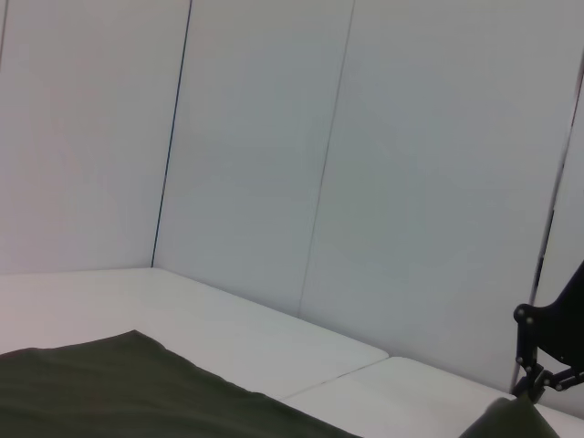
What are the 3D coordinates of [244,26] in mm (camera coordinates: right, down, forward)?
(-79, -373, 1066)

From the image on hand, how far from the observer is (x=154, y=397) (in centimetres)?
56.4

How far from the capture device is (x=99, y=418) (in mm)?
503

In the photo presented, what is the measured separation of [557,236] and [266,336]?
1.395 ft

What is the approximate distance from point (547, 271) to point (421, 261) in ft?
0.58

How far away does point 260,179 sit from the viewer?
3.395 ft

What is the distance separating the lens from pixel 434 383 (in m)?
0.75

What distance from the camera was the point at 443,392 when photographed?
0.72 metres

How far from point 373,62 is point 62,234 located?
615 millimetres

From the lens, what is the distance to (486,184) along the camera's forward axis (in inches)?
31.12

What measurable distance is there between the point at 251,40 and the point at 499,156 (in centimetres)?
52.0

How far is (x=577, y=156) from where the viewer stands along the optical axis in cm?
72.3

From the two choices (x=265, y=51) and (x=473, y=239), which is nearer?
(x=473, y=239)

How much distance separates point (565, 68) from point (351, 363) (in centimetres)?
48.5

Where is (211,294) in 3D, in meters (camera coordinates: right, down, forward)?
(-0.139, 0.135, 1.035)

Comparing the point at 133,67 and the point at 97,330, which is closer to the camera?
the point at 97,330

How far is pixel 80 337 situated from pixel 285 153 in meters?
0.48

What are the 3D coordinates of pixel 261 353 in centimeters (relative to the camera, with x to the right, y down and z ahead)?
(-3.3, 17.9, 75.5)

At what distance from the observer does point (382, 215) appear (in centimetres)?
88.6

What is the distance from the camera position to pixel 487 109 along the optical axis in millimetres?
794

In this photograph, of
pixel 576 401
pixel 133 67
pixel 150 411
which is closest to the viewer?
pixel 150 411

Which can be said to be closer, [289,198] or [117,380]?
[117,380]

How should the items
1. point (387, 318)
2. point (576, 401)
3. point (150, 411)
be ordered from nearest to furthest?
point (150, 411) < point (576, 401) < point (387, 318)
